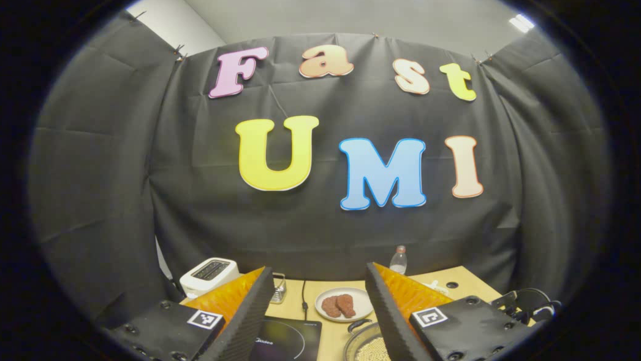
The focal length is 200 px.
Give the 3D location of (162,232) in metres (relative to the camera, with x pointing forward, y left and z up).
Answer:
(0.761, 0.844, -0.316)

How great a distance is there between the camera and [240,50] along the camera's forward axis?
0.758m

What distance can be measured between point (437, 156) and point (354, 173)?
0.380 m

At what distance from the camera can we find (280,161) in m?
0.755

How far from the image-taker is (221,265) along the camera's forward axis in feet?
1.910

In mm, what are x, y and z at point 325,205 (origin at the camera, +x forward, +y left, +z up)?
(748, -20, -111)

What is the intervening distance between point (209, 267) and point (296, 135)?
25.87 inches

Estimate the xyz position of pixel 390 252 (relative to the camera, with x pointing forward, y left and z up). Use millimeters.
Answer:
(743, -297, -343)

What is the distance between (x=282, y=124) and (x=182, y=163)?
0.519m

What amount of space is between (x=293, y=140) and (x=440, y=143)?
0.632 meters

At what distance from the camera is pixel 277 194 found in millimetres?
750

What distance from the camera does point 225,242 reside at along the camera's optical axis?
2.521 ft

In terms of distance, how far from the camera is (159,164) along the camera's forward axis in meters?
0.755

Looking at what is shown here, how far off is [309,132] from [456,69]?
966 mm

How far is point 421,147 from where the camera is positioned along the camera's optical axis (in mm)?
724

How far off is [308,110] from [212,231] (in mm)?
734

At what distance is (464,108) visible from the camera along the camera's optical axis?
72.0 cm

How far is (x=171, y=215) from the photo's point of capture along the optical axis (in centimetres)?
76.4
